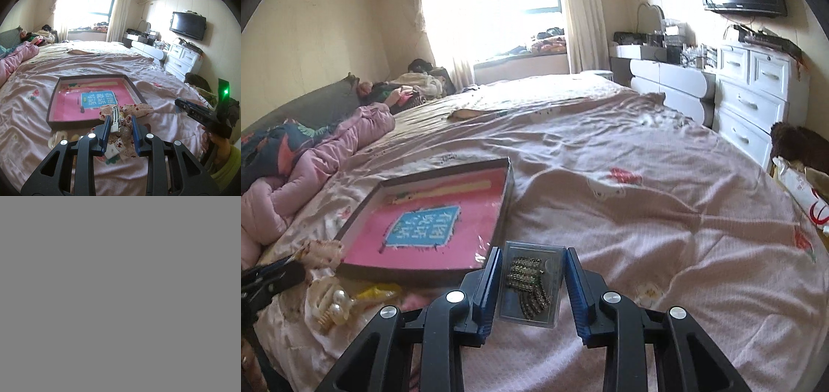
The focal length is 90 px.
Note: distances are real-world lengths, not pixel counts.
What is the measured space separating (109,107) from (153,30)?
2427mm

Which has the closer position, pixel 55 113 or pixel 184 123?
pixel 55 113

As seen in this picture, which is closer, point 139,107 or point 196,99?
point 139,107

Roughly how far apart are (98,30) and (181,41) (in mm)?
2254

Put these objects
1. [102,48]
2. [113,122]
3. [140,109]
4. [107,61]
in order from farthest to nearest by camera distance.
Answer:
1. [102,48]
2. [107,61]
3. [140,109]
4. [113,122]

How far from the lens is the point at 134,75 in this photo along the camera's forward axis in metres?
0.509

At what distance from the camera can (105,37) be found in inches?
95.49

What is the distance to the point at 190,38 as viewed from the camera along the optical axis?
1.075 metres

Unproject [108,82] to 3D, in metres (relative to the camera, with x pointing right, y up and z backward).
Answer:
(-0.051, 0.063, -0.417)

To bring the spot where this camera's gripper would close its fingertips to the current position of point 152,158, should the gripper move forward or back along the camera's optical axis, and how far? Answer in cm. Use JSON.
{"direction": "back", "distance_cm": 8.2}

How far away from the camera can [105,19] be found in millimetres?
2349

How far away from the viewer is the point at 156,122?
27.9 cm

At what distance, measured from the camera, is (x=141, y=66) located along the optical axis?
66.4 cm

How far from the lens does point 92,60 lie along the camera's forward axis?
0.596m

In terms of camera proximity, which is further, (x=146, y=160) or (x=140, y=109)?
(x=146, y=160)

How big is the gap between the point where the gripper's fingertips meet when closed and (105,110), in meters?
0.030

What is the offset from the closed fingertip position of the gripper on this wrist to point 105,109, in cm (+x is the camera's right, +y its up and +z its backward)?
(-2.3, 1.4, -1.5)

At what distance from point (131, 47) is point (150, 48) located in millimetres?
807

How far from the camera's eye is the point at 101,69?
515 mm

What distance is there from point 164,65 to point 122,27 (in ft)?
6.265

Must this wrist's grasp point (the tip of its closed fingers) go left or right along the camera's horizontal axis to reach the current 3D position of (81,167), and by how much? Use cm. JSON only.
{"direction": "left", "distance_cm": 2.3}

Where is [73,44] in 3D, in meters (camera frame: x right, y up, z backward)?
(-0.671, 0.738, -1.066)

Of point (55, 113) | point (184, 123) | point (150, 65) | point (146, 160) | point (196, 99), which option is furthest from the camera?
point (150, 65)

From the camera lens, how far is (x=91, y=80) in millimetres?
389

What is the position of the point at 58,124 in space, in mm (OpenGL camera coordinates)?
(-152, -71, -186)

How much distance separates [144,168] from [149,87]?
0.347m

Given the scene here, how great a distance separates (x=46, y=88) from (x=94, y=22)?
3.133 metres
